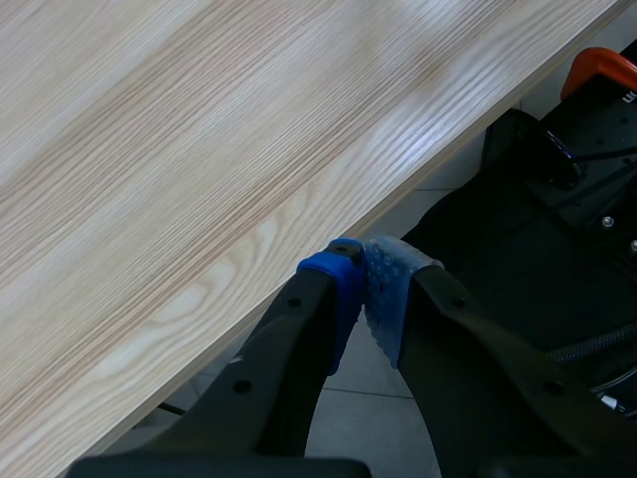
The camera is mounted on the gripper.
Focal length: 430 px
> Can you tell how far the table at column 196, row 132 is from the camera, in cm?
Approximately 26.7 centimetres.
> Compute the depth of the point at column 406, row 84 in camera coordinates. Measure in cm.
Approximately 23.0 centimetres.
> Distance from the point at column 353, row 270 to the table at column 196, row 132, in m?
The distance is about 0.191 metres.
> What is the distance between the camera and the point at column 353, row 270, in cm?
11.3 centimetres or so.
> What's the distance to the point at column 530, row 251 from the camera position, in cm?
39.8 centimetres, roughly.
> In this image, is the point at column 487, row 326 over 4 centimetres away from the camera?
Yes.
